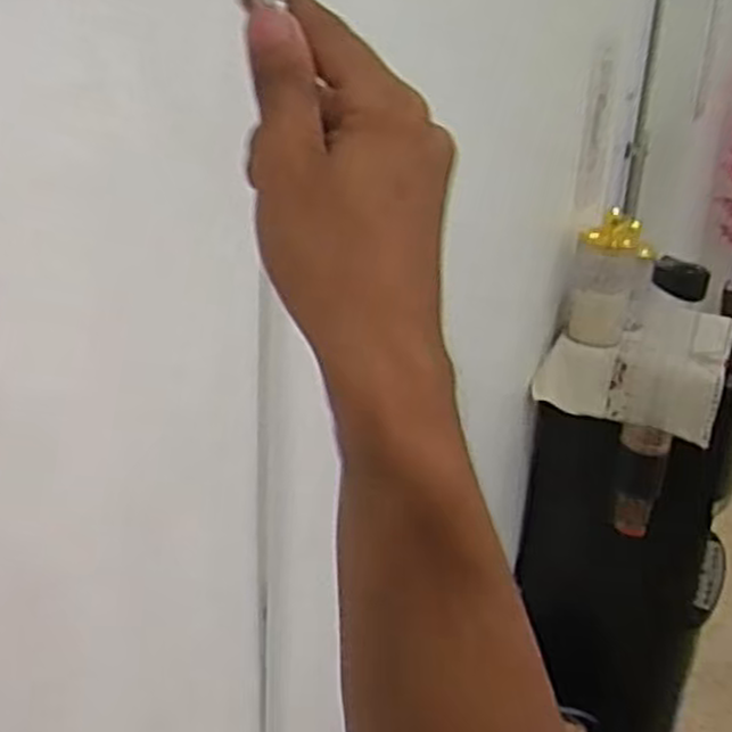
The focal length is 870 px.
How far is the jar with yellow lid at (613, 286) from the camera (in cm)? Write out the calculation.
Opposite edges: (624, 213), (591, 347)
True span ~ 23.1 cm
Apparent span = sqrt((624 - 591)**2 + (347 - 213)**2) = 138 px
Depth = focal length * true span / apparent span = 870 * 23.1 / 138 = 145.6 cm
